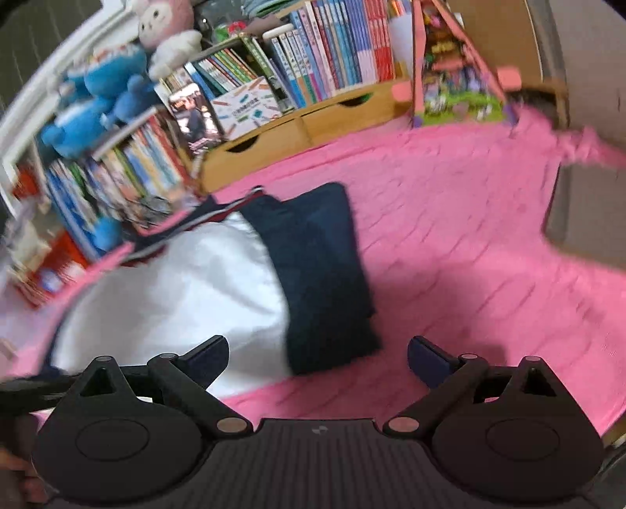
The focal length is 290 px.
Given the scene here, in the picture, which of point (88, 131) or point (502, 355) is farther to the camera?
point (88, 131)

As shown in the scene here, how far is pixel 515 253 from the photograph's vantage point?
180 mm

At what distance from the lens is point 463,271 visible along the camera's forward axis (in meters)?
0.188

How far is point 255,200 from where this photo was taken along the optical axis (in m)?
0.334

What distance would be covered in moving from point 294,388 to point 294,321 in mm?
47

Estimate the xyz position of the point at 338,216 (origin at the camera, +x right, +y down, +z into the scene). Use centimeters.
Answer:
(1.8, -5.0, 27.3)

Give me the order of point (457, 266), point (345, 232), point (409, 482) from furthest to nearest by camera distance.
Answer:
1. point (345, 232)
2. point (457, 266)
3. point (409, 482)

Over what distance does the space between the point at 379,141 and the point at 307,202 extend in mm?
219

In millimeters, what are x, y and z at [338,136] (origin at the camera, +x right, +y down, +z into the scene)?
(37, -259, 532)

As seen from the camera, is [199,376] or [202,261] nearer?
[199,376]

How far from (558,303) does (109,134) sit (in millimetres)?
771

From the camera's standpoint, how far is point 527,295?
0.493 feet

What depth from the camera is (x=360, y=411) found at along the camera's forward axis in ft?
0.467

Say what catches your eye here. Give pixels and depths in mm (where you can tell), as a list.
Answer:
- jacket (177, 289)
- grey board (587, 214)
- pink toy house (454, 65): 326 mm

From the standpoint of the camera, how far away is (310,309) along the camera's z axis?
200mm

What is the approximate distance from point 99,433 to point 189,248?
11.07 inches

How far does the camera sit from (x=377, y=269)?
8.84 inches

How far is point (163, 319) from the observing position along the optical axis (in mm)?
246
